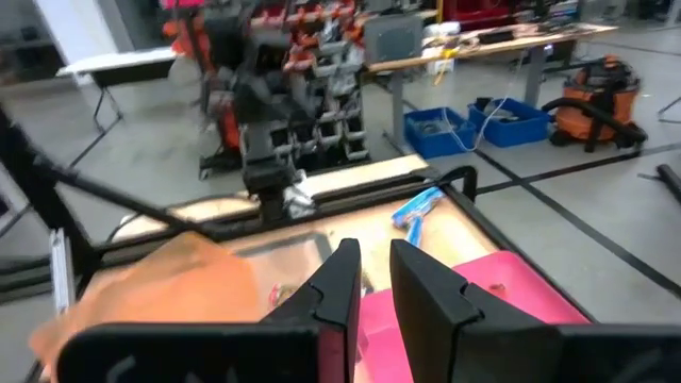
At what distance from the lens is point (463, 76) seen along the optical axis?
415.2cm

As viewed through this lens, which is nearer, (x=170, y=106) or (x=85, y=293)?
(x=85, y=293)

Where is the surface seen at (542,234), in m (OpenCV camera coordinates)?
(1.078, 0.222, 1.840)

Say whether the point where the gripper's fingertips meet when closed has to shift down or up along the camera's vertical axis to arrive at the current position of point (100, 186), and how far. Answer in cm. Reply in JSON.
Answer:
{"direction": "up", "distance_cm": 3.0}

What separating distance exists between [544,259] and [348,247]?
74.85 inches

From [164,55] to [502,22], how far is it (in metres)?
4.03

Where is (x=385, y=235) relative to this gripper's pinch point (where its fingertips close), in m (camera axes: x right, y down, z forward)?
(0.073, 0.061, 0.542)

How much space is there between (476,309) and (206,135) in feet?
9.90

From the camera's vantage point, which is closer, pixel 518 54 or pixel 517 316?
pixel 517 316

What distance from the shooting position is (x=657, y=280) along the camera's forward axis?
150.9cm

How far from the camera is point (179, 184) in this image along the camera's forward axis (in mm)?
2654

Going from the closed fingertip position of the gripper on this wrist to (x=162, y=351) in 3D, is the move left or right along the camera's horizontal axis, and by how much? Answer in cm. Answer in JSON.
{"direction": "left", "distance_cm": 2.9}

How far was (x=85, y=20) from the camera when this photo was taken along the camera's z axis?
4.12 meters

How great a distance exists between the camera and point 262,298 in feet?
1.82

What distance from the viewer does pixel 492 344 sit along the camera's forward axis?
49mm

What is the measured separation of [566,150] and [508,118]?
0.49m

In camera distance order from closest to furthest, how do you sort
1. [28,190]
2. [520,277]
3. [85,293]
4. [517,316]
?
1. [517,316]
2. [520,277]
3. [28,190]
4. [85,293]

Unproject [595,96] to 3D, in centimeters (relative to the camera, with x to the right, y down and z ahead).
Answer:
(172.8, -66.2, 232.0)

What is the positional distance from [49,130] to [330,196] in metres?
4.78

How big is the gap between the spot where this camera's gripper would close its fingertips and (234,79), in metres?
0.39

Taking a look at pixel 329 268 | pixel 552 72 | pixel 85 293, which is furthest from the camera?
pixel 552 72

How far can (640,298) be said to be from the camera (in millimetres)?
1443

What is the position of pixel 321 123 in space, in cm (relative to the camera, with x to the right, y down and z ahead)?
(-13.4, -46.8, 232.0)

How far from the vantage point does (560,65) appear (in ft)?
12.77

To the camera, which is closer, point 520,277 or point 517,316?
point 517,316

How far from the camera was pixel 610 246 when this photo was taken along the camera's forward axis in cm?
171.0

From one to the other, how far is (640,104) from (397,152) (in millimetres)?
2342
